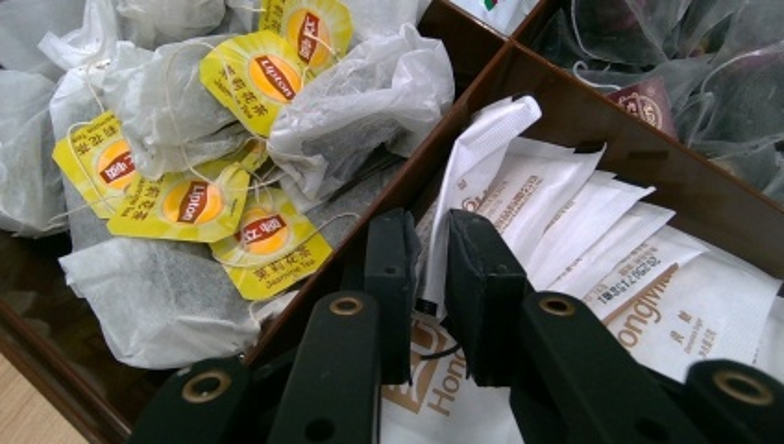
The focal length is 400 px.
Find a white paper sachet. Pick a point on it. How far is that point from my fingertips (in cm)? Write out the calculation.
Where the fingertips would meet: pixel (426, 248), depth ≈ 11.4 cm
White paper sachet: pixel (605, 198), depth ≈ 10.7 cm
Ahead = object depth - fingertip depth = 10.7 - 11.4 = -0.7 cm
Right of the fingertips ≈ 4.7 cm
Down from the fingertips ≈ -1.4 cm
Distance = √(ahead² + right² + down²) = √((-0.7)² + 4.7² + (-1.4)²) = 5.0 cm
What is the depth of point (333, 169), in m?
0.112
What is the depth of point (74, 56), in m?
0.122
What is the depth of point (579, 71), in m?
0.133
